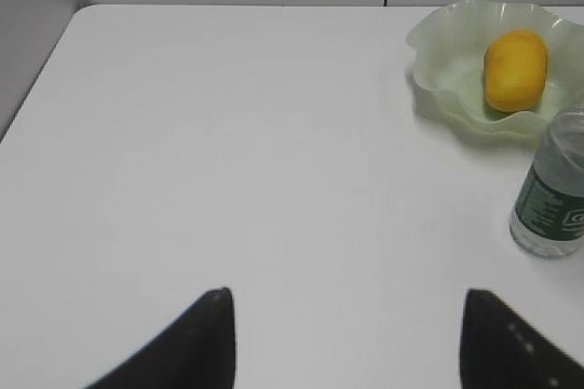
[request] The bottle seen at 571,183 — depth? Roughly is fine.
[reply] Measured from the camera, the bottle seen at 571,183 is 14 inches away.
[request] Identify whether the bottle seen at 571,183 is left or right of the gripper in the image.
[reply] With the gripper as reference, the bottle seen at 571,183 sits to the right.
